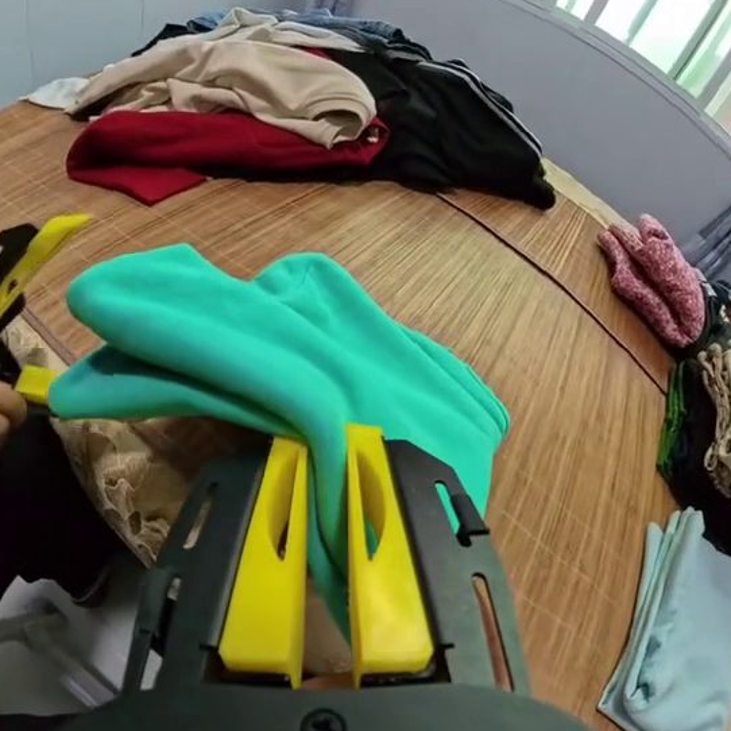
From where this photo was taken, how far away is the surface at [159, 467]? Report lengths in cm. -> Approx. 35 cm
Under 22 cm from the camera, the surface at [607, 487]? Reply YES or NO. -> NO
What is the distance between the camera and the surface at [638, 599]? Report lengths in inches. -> Approx. 17 in
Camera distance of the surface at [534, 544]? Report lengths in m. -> Approx. 0.43 m
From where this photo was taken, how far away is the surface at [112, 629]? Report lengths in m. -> Approx. 0.63 m
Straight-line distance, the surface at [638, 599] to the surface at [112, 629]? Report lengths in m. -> Approx. 1.13 m
